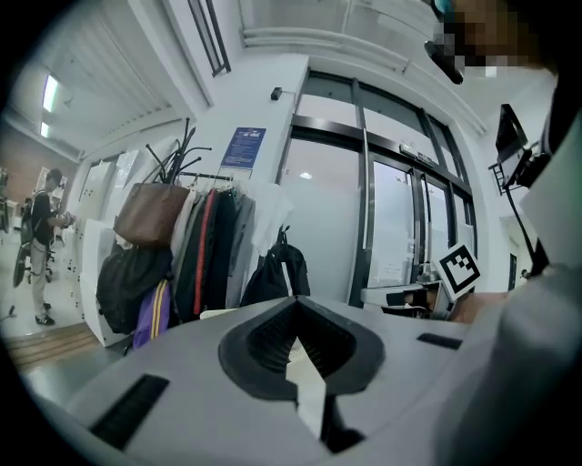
depth of the spot at 370,115
Reply in plain English.
Answer: About 1.56 m.
checking depth order, the spot at 346,331 or the spot at 363,203 nearer the camera? Reply in plain English.
Answer: the spot at 346,331
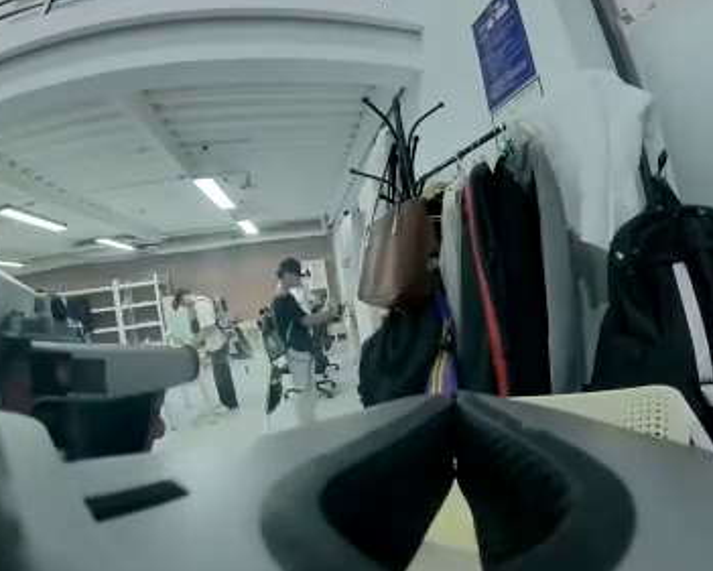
depth of the spot at 541,35
Reply in plain English.
Answer: About 0.67 m.
checking depth order, the spot at 638,204 or the spot at 661,92 nearer the camera? Reply in plain English.
Answer: the spot at 638,204
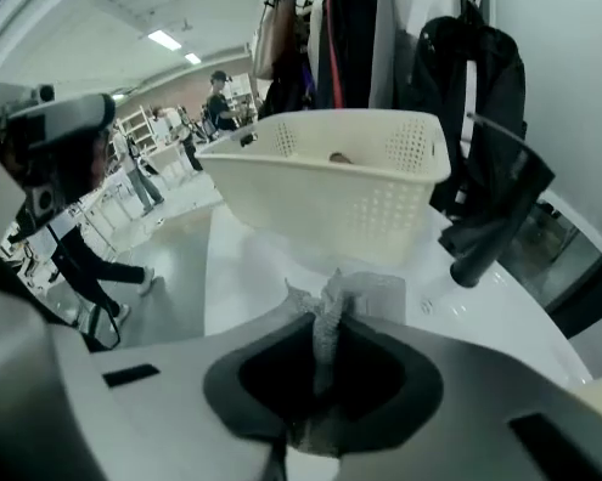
depth of the spot at 425,254
Reply in plain English.
Answer: About 0.24 m.
checking depth order, the spot at 175,142 or the spot at 491,232 nearer the camera? Reply in plain English.
Answer: the spot at 491,232
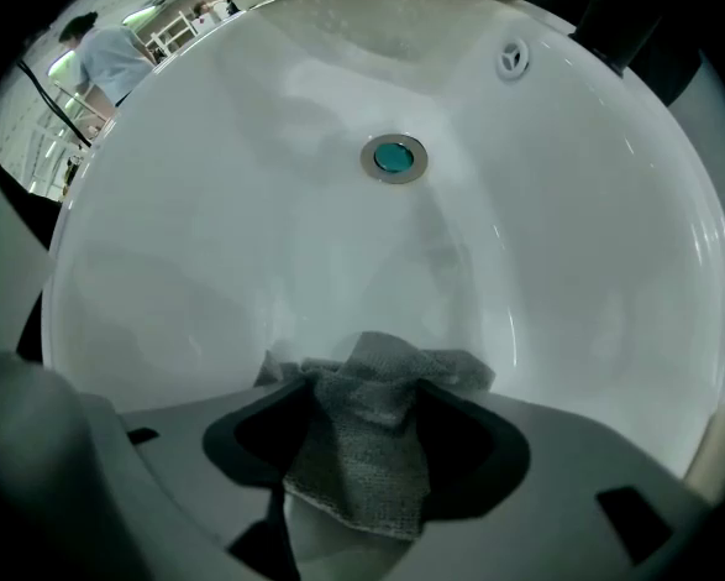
depth of the spot at 406,391
Reply in plain English.
Answer: About 0.09 m.
checking depth order, the spot at 356,420 or the spot at 231,219 nearer the camera? Reply in plain English.
Answer: the spot at 356,420
